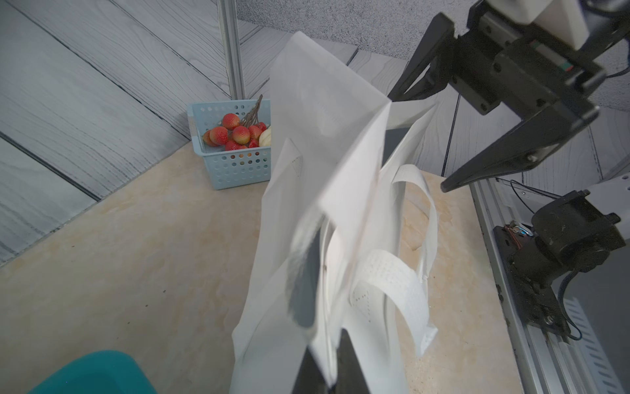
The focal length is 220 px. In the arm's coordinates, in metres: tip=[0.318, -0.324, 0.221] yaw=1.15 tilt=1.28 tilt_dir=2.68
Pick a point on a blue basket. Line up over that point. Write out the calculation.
Blue basket: pixel (239, 167)
Where the gripper would land: below the picture
Offset right in the picture ≈ -0.137 m
Offset up in the picture ≈ 0.318 m
Picture right, in the arm's axes = (cos(yaw), sin(yaw)) = (cos(1.15), sin(1.15)) = (0.408, 0.913)
Picture up, in the arm's axes = (-sin(yaw), cos(yaw)) = (-0.913, 0.408)
Move = offset right × picture right + offset up × picture up = -0.137 × (0.408, 0.913) + 0.318 × (-0.913, 0.408) = (-0.346, 0.005) m
New position = tip + move = (0.318, -0.324) + (-0.346, 0.005) = (-0.028, -0.319) m
Length of the move = √((-0.346)² + 0.005²) = 0.346 m
Lined up before the move (within 0.02 m)? 0.346 ≥ 0.02, so no
